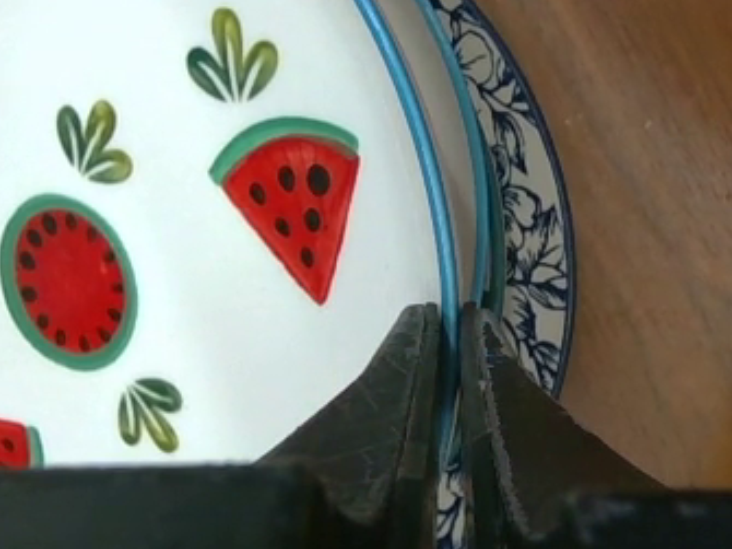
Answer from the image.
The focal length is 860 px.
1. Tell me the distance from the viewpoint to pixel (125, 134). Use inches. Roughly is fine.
The estimated depth of pixel (125, 134) from the camera is 7 inches.
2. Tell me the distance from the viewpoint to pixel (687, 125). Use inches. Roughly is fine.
The estimated depth of pixel (687, 125) from the camera is 9 inches.
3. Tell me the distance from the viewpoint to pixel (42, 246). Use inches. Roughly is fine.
The estimated depth of pixel (42, 246) from the camera is 8 inches.
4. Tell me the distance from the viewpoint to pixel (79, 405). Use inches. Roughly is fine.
The estimated depth of pixel (79, 405) from the camera is 8 inches.
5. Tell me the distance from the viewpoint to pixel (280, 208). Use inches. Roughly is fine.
The estimated depth of pixel (280, 208) from the camera is 7 inches.
